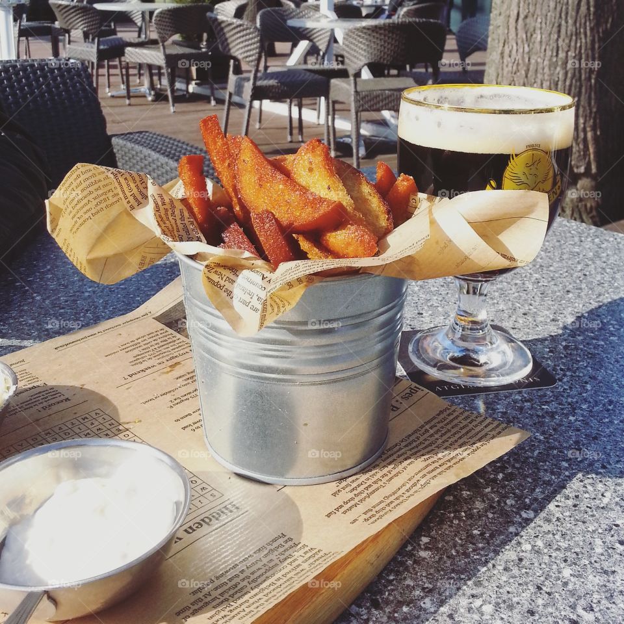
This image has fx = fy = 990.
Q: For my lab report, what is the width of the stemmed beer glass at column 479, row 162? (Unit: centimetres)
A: 9.2
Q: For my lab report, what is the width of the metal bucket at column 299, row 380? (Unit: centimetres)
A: 12.4
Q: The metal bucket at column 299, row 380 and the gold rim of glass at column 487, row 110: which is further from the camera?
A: gold rim of glass
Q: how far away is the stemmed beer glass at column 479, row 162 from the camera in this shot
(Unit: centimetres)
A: 54.0
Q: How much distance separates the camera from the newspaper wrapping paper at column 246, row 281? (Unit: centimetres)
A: 41.6
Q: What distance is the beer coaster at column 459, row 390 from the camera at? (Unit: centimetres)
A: 55.6
